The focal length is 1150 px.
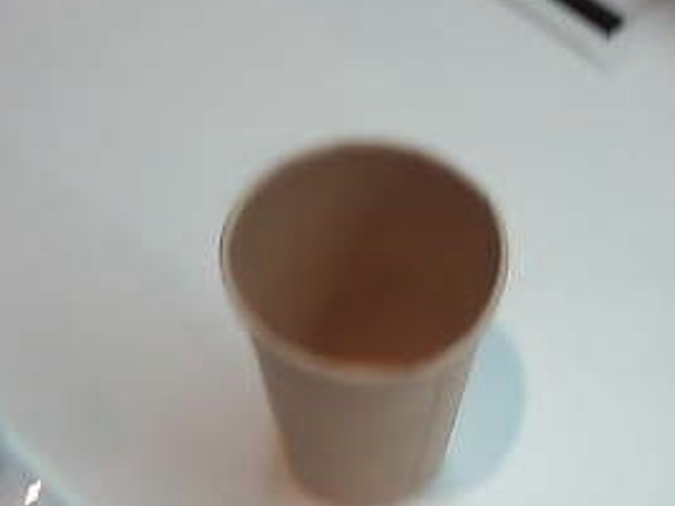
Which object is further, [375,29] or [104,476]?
[375,29]

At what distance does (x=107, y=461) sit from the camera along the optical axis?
0.362 meters

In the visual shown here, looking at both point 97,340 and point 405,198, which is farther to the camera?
point 97,340

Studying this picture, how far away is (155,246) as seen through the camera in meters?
0.418

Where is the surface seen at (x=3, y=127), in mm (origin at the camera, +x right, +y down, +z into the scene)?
(-124, -46, 455)

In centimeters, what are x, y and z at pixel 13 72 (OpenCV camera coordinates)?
(-12.5, -6.9, 47.4)

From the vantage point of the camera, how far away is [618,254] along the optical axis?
41.5 centimetres

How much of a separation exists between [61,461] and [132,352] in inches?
1.77

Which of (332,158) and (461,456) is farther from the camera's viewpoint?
(461,456)

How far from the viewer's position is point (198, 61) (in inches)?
18.85

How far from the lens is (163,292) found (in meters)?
0.405

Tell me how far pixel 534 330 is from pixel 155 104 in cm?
17.5

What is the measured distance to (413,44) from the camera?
0.486 meters

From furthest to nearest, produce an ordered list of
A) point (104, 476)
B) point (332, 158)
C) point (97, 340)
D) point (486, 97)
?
point (486, 97) > point (97, 340) > point (104, 476) > point (332, 158)

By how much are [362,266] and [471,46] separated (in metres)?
0.170

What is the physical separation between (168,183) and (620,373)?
0.179 meters

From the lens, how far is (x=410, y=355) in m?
0.369

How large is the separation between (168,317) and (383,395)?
136 mm

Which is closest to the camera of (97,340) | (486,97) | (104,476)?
(104,476)

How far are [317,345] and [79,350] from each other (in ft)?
0.271

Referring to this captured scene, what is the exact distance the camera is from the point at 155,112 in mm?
461

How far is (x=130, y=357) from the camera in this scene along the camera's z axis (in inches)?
15.26

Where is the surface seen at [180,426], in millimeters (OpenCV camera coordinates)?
(-50, 56, 370)
